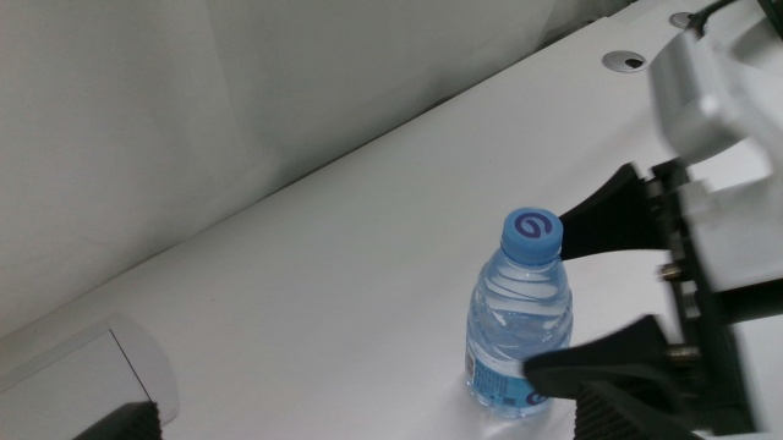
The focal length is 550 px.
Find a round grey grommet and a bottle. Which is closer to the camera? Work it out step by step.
Round grey grommet: pixel (624, 61), depth ≈ 70.8 cm
Bottle: pixel (520, 319), depth ≈ 30.4 cm
Comparison: 30.4 < 70.8
Closer: bottle
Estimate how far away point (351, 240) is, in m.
0.530
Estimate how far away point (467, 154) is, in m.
0.604
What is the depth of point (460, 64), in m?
0.669
